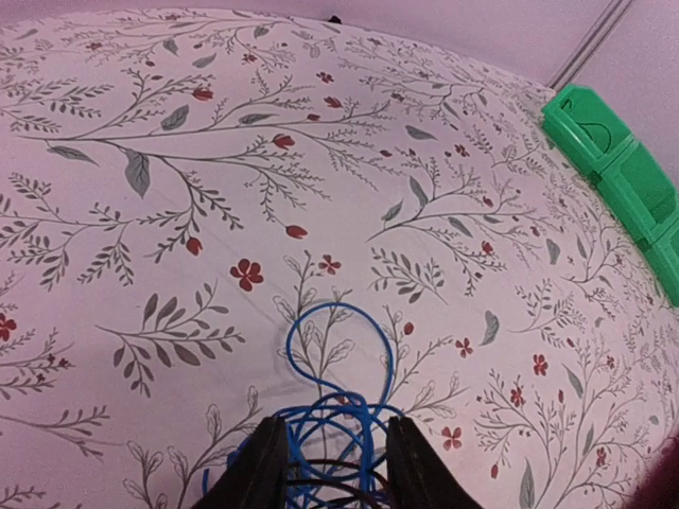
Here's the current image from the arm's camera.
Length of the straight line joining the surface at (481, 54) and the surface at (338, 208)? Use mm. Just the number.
532
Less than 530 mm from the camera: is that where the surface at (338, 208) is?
yep
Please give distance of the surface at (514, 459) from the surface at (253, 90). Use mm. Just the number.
310
